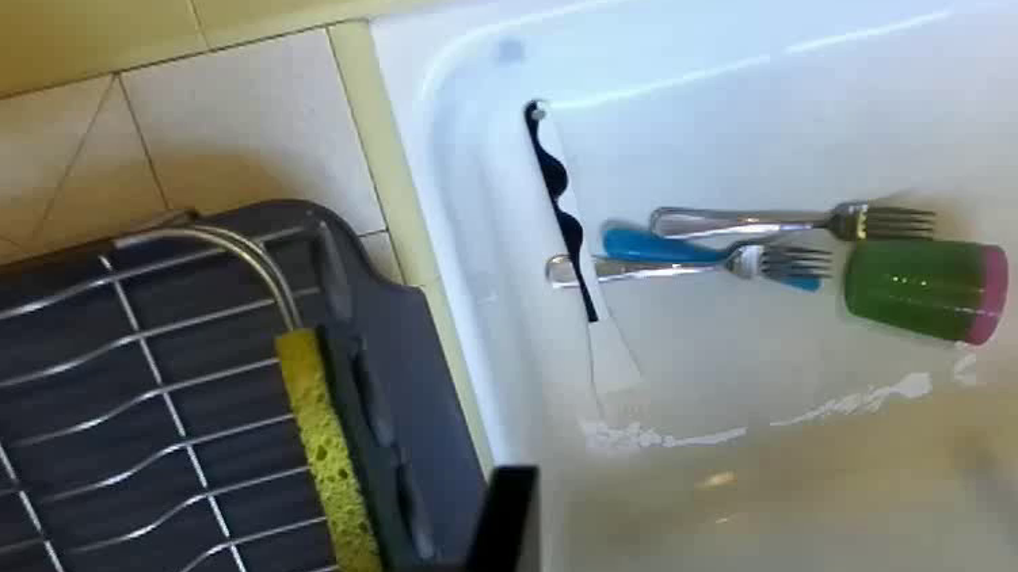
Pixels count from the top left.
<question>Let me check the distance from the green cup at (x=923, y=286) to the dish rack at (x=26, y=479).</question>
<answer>Around 0.520 metres.</answer>
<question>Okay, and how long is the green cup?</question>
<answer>Around 0.103 metres.</answer>
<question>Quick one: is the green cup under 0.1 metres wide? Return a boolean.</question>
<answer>True</answer>
